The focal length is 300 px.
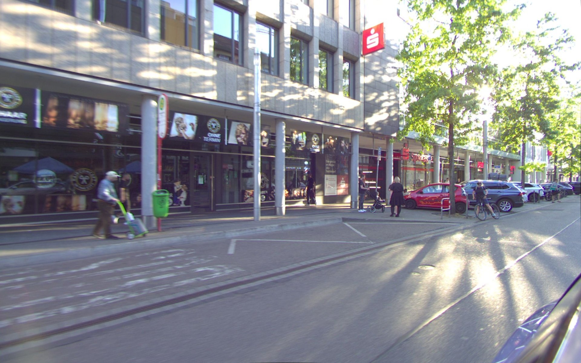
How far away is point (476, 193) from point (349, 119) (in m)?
6.52

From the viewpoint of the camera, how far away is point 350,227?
32.0 ft

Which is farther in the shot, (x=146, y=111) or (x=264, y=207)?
(x=264, y=207)

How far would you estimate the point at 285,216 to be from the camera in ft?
38.2

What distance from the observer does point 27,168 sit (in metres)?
14.2

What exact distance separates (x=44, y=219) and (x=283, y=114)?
896 cm

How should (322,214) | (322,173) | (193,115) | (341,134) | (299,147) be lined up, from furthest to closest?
(322,173) → (341,134) → (299,147) → (322,214) → (193,115)

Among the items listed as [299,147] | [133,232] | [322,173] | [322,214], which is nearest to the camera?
[133,232]

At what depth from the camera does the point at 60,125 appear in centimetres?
760

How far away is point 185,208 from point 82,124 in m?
5.74

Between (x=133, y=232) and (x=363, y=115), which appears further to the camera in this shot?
(x=363, y=115)

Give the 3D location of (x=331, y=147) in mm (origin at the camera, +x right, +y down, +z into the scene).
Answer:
(2147, -1395, 14304)

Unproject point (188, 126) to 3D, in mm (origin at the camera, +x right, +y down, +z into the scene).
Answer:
(-3215, -1620, 9787)

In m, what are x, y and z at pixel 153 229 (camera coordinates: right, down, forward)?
(-3.79, 1.40, 8.53)

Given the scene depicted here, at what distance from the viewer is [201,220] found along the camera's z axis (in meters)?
10.3

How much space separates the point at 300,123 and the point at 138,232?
338 inches

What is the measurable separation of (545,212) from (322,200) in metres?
11.1

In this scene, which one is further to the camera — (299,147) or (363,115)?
(363,115)

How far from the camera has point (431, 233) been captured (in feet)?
30.0

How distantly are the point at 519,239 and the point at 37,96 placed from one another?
41.2 ft

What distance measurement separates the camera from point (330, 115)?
13804 millimetres

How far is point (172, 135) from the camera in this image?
31.0ft

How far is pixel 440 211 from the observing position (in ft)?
49.2
